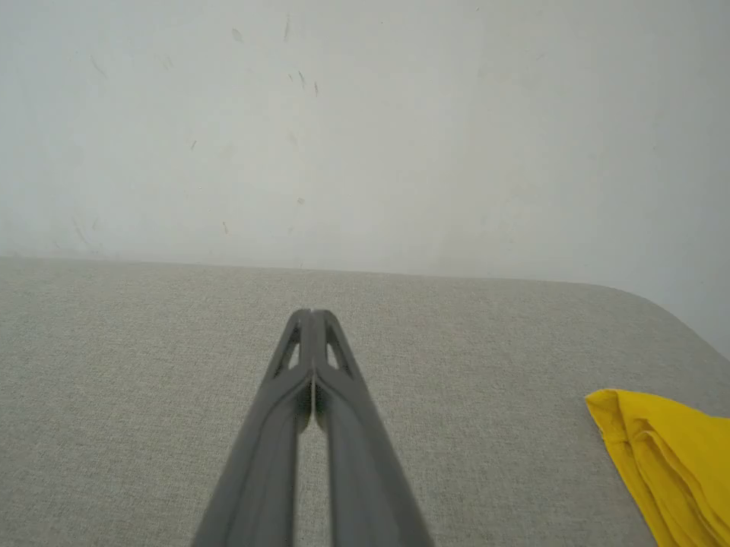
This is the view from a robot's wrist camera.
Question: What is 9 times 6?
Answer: 9 times 6 is 54.

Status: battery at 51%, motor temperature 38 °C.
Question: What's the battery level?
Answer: 51%

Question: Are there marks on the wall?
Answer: Yes, there are a few small scuff marks on the wall.

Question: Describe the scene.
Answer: A grey gripper points out over a plain, grey textured surface. A folded piece of bright yellow fabric lies at the right edge, partly out of frame. Behind the surface is a pale wall with a few scuff marks.

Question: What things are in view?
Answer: A grey gripper, a folded yellow cloth, a grey surface and a pale wall are in view.

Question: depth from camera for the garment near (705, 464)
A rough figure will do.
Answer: 203 mm

